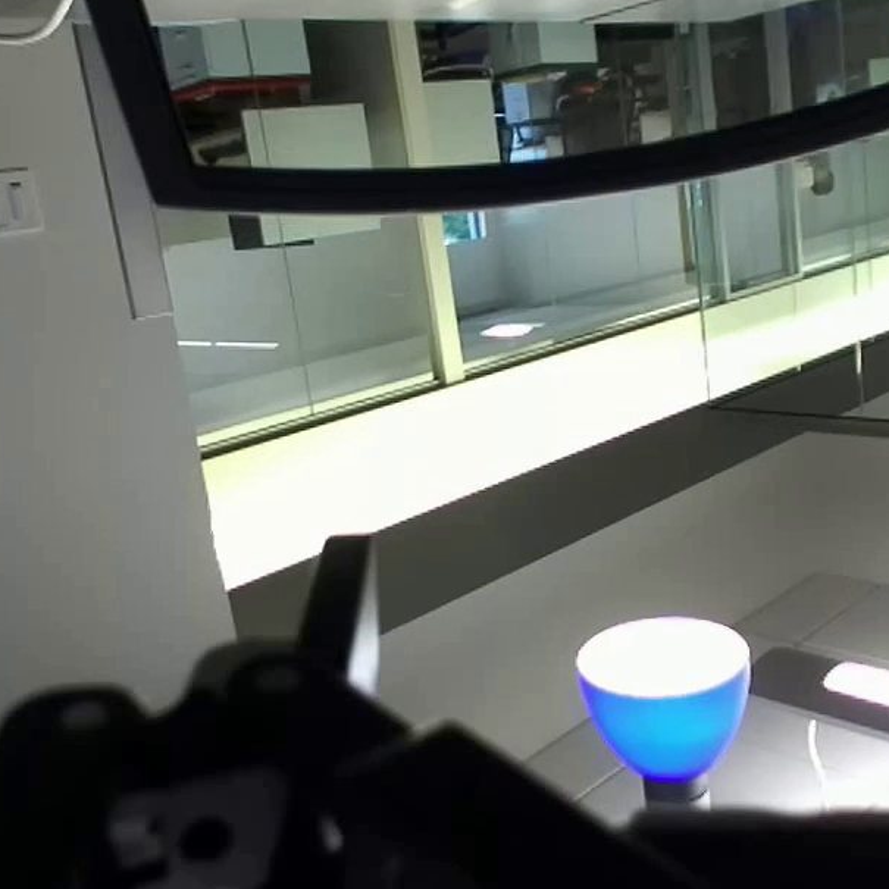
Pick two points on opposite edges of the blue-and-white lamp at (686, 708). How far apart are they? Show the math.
True size ≈ 19.1 cm
Endpoints: (585, 708), (745, 708)
Size in the image = 745 − 585 = 160 px
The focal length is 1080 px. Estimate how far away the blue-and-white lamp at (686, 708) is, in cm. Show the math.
Distance from the camera = focal length × true size / size in the image = 1080 × 19.1 / 160 = 128.9 cm
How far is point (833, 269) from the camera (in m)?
4.625
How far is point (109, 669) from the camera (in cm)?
209.2
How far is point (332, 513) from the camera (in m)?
3.544
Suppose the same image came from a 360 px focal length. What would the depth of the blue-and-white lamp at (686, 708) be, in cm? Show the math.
Distance from the camera = focal length × true size / size in the image = 360 × 19.1 / 160 = 43.0 cm
